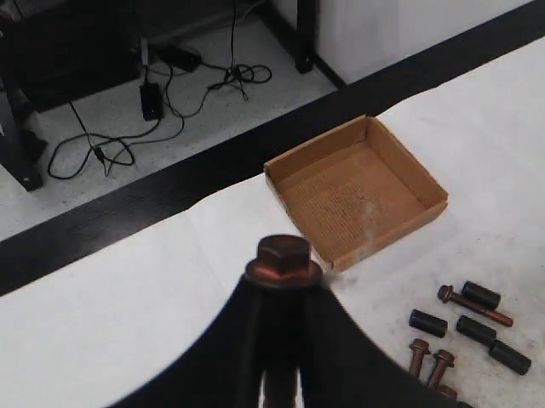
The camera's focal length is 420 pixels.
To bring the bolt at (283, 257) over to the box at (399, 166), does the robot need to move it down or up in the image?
up
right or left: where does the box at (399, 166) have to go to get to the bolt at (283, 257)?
left
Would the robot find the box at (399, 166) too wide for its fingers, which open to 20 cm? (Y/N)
N
